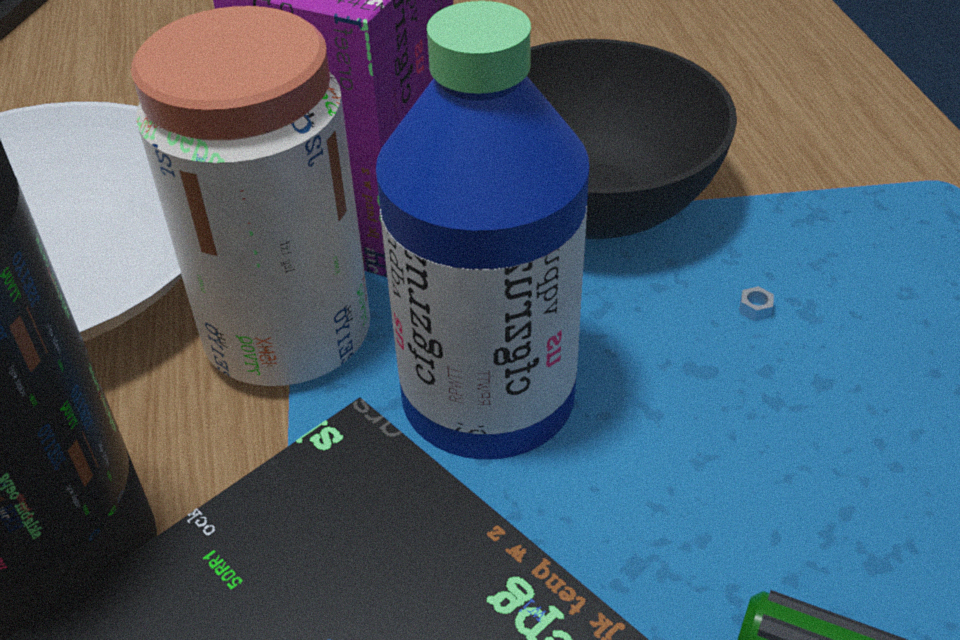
<question>How far is the bottle located at (484, 242) from where the picture was taken? Use inches.</question>
<answer>approximately 13 in</answer>
<question>How far is the nut located at (758, 298) from where the picture was taken? Use inches.</question>
<answer>approximately 18 in</answer>
<question>How far is the jar located at (256, 190) from where the picture was taken? Use inches.</question>
<answer>approximately 14 in</answer>
<question>How far is the point at (497, 399) from where the picture was taken? Use inches.</question>
<answer>approximately 14 in</answer>
<question>How far is the point at (887, 262) from where the picture was taken? Use inches.</question>
<answer>approximately 18 in</answer>
<question>How far is the point at (826, 146) from where the picture was taken? Use inches.</question>
<answer>approximately 21 in</answer>
